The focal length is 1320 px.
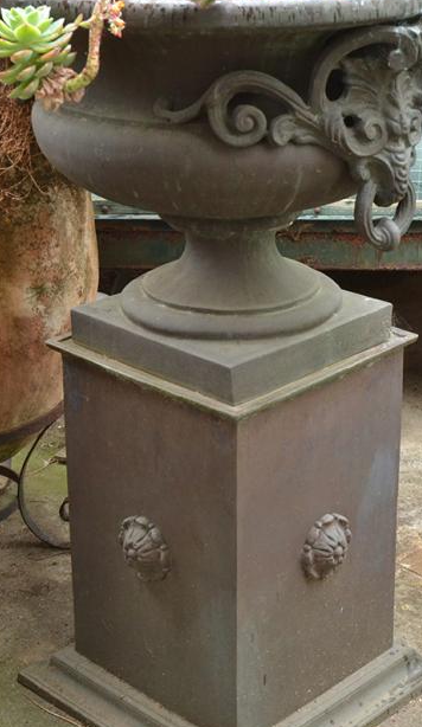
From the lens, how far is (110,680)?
2.73 m

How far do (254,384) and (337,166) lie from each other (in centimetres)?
40

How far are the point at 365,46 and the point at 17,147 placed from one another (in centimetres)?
84

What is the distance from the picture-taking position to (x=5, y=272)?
2.81 m

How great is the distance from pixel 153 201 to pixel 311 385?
0.44 m

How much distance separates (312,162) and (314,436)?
53 centimetres

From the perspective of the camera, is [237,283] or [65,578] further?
[65,578]

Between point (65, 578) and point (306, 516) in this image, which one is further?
point (65, 578)

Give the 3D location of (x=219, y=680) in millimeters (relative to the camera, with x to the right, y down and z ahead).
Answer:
(17, 601, 2496)

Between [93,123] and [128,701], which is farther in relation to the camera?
[128,701]

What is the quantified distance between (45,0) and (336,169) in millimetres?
550

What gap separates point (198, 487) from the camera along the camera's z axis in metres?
2.39

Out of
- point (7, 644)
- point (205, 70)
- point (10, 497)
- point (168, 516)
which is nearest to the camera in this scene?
point (205, 70)

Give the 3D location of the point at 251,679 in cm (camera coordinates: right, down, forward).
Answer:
(8, 60, 249)

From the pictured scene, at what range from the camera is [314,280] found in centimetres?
255

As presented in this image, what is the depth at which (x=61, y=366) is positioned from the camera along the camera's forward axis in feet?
9.90

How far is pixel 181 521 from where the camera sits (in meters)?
2.45

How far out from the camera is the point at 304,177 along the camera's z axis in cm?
220

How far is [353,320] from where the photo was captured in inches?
97.7

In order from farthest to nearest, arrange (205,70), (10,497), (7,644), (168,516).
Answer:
(10,497) → (7,644) → (168,516) → (205,70)

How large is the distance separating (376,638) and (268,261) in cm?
87

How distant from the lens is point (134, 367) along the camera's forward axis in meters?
2.45

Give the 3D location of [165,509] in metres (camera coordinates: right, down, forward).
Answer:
(-0.09, 0.27, 2.48)
